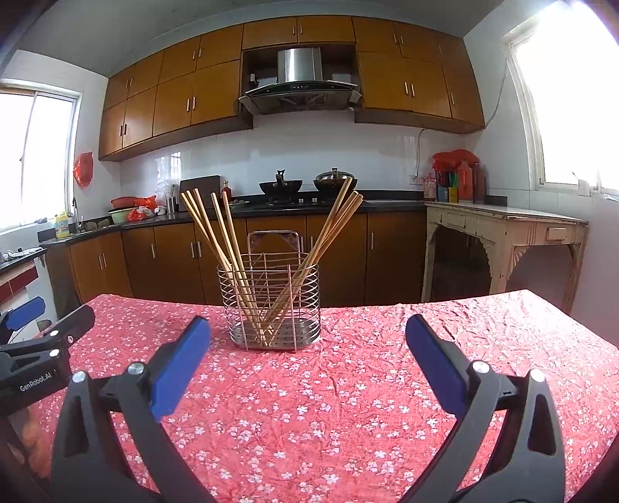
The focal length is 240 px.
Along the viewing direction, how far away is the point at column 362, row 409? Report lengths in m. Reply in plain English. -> From where the picture was taken, the point at column 362, row 409 is about 0.22 meters away.
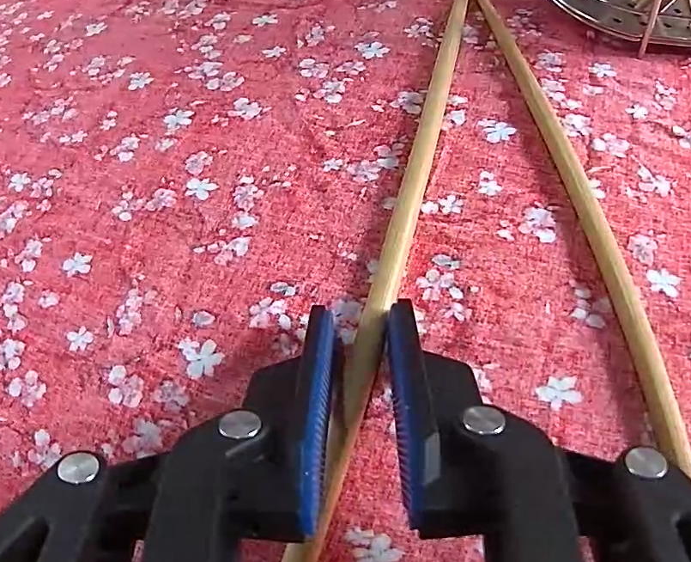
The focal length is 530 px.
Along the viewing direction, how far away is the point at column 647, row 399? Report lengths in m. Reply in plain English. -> From where the picture was taken, the point at column 647, row 399 is about 0.11 meters away.
